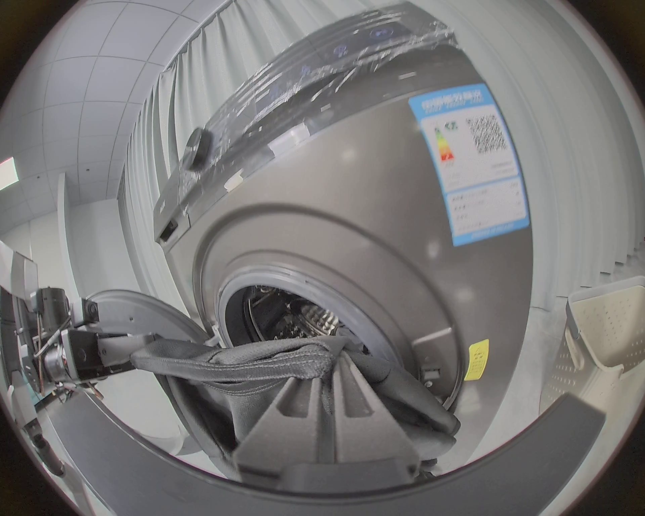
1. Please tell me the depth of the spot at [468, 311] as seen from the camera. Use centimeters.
around 11.6 cm
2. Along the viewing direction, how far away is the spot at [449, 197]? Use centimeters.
around 10.2 cm
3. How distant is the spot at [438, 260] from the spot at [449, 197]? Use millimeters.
around 47 mm
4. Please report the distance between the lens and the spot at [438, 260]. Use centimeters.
around 11.8 cm
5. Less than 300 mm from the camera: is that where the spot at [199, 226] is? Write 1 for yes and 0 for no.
1
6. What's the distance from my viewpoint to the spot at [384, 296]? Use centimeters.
around 15.2 cm
